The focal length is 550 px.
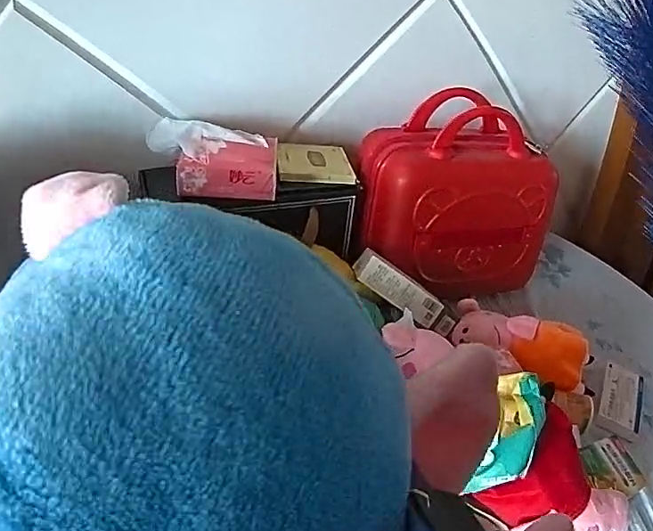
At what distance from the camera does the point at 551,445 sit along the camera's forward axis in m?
0.419

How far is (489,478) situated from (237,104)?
56.7 centimetres

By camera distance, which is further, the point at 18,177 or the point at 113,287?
the point at 18,177

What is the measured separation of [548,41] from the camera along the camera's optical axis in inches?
34.05

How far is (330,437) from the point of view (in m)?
0.084

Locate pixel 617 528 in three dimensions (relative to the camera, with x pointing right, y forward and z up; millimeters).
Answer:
(293, 425, -234)

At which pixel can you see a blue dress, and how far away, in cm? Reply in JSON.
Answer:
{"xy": [182, 447], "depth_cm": 7.3}

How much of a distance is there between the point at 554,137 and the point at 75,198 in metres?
1.059

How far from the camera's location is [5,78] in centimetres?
57.3

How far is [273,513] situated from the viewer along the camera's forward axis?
0.076 m

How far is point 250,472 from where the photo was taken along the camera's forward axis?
0.250 ft

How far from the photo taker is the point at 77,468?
0.069 meters

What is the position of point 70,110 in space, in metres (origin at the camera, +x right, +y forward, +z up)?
(-0.321, 0.634, 0.206)

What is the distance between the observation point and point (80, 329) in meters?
0.076

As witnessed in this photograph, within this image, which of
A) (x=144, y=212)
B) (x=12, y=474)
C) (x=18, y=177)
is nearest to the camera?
(x=12, y=474)

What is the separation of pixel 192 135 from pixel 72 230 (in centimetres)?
57.7

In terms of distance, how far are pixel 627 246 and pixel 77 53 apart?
112.3cm

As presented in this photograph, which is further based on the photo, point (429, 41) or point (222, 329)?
point (429, 41)
